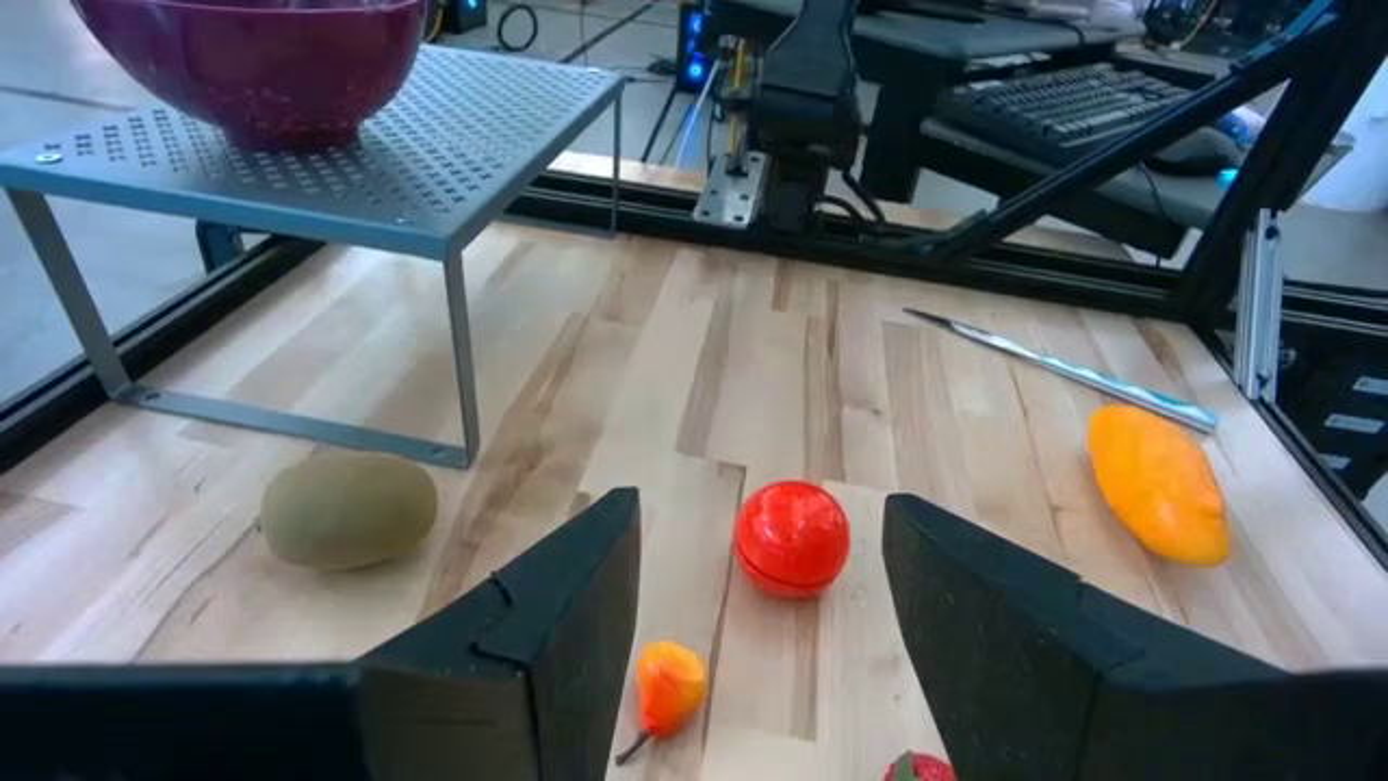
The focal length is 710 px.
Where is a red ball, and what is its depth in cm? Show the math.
Pixel: (792, 521)
Endpoints: (792, 482), (792, 597)
Span in pixels = 597 - 482 = 115 px
Actual span ≈ 5.2 cm
Depth = focal length × actual span / span in pixels = 710 × 5.2 / 115 = 32.1 cm
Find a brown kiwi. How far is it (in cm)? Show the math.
Pixel: (350, 506)
Endpoints: (349, 454), (349, 567)
Span in pixels = 567 - 454 = 113 px
Actual span ≈ 4.9 cm
Depth = focal length × actual span / span in pixels = 710 × 4.9 / 113 = 30.8 cm
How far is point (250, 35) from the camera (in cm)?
29.1
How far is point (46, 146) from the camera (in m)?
0.322
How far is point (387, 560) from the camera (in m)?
0.325
